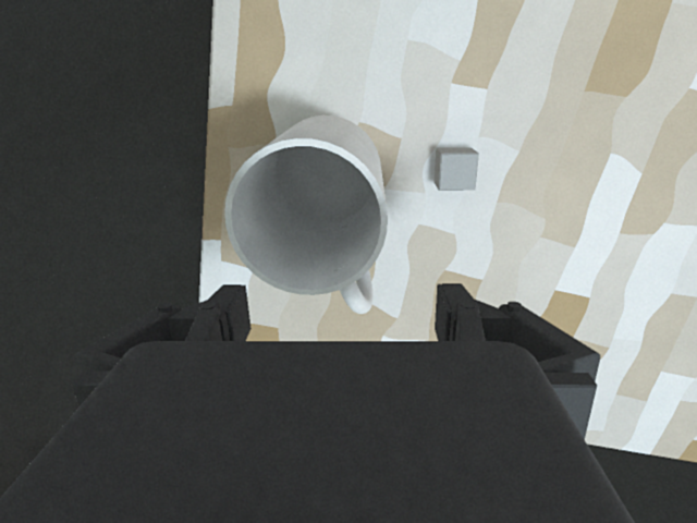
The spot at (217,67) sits 19.6 cm from the gripper's fingertips.
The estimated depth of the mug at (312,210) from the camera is 31.3 cm.
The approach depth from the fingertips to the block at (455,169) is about 12.7 cm.
